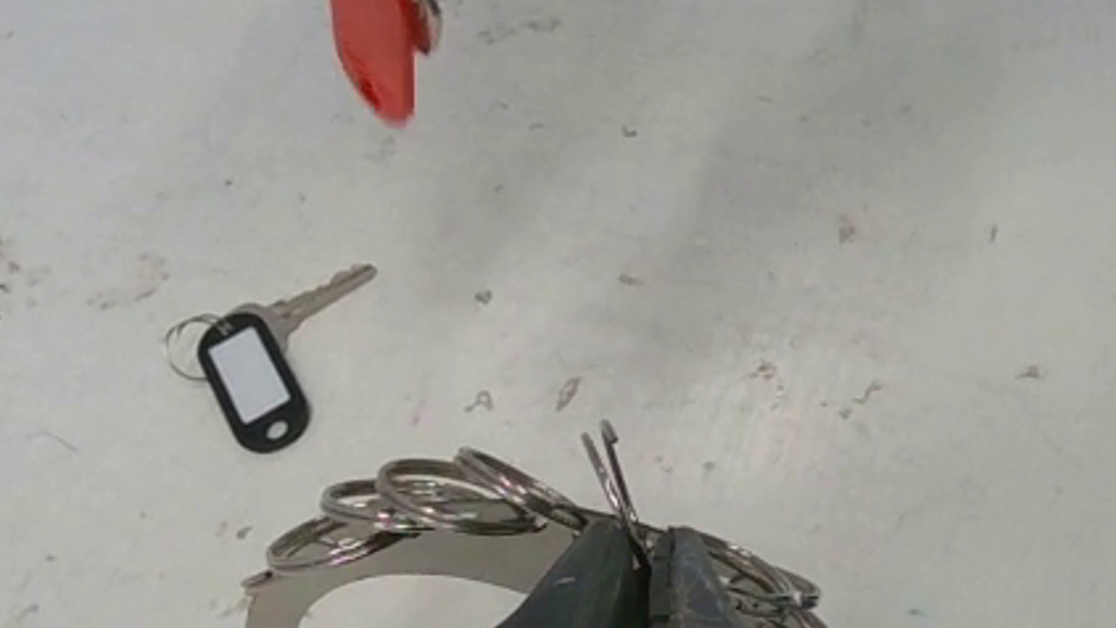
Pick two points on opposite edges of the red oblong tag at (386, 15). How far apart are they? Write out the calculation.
True size ~ 1.6 cm
Edges: (332, 25), (420, 10)
Apparent size = sqrt((420 - 332)**2 + (25 - 10)**2) = 89 px
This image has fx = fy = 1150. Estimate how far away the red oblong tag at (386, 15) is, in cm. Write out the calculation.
Depth = focal length * true size / apparent size = 1150 * 1.6 / 89 = 20.7 cm
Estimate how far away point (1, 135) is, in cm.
39.4
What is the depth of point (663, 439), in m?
0.30
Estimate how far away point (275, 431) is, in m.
0.31
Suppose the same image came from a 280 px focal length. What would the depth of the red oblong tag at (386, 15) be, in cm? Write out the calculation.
Depth = focal length * true size / apparent size = 280 * 1.6 / 89 = 5.0 cm
